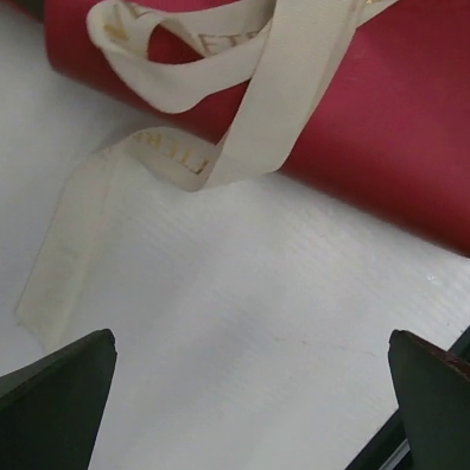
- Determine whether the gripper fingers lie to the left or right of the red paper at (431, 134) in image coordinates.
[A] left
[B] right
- A
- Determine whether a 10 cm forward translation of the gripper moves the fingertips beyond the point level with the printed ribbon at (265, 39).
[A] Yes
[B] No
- A
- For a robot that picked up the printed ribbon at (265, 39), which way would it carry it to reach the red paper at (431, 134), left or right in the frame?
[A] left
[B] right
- B
